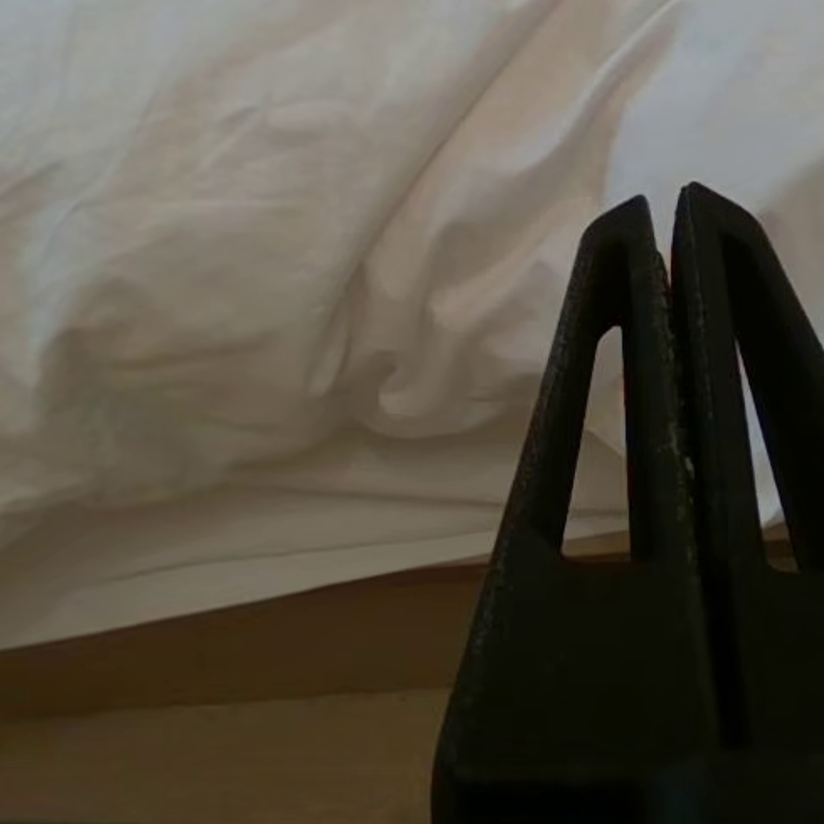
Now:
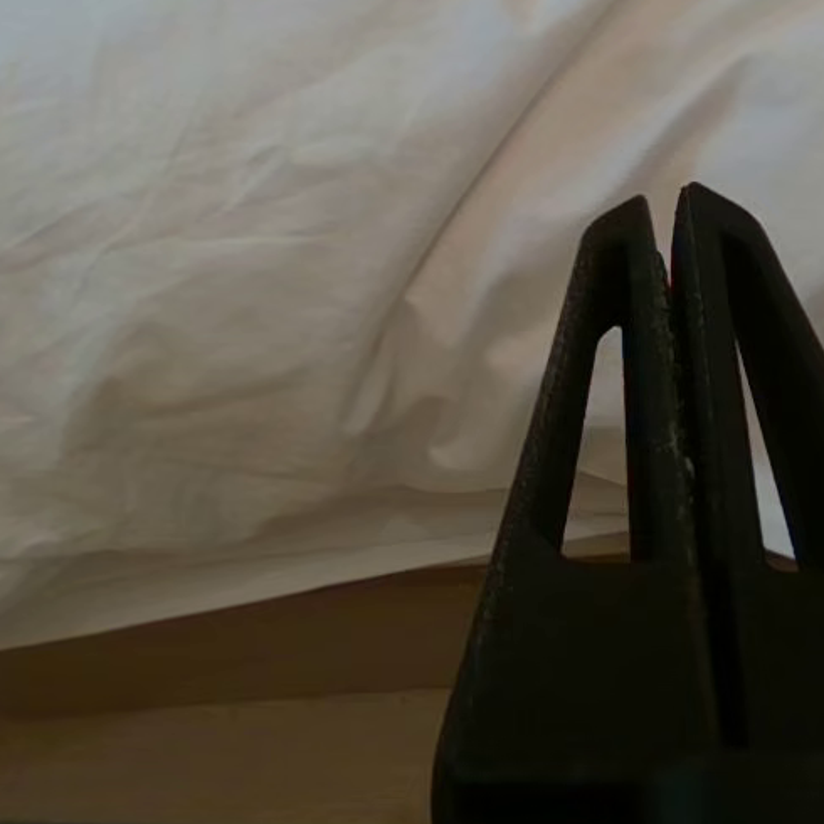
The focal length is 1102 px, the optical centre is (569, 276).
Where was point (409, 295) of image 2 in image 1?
[371, 254]
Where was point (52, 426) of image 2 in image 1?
[20, 392]
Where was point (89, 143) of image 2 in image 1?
[59, 103]
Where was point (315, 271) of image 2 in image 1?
[287, 235]
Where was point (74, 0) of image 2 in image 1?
out of view
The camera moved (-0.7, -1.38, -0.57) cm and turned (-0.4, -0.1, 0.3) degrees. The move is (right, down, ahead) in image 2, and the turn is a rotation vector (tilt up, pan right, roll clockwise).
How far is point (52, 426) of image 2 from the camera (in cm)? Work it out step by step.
Same point in image 1: (20, 392)
Lens distortion: small
Without the rotation = (20, 392) rotated by (0.4, 0.1, -0.3) degrees = (23, 387)
Parallax in y = 387 - 426 = -39 px
Pixels from centre = 387 - 276 = 111 px
Depth = (focal length · move down - pixels from centre · move ahead) / parallax = (1102 · (-1.38) - 111 · (-0.57)) / (-39) = (-1520.76 - (-63.27)) / (-39) = -1457.49 / (-39) = 37.4 cm
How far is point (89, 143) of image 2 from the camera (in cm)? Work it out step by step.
Same point in image 1: (59, 103)
Lens distortion: small
Without the rotation = (59, 103) rotated by (0.4, 0.1, -0.3) degrees = (60, 98)
Parallax in y = 98 - 143 = -45 px
Pixels from centre = 98 - 276 = -178 px
Depth = (focal length · move down - pixels from centre · move ahead) / parallax = (1102 · (-1.38) - (-178) · (-0.57)) / (-45) = (-1520.76 - 101.46) / (-45) = -1622.22 / (-45) = 36.0 cm
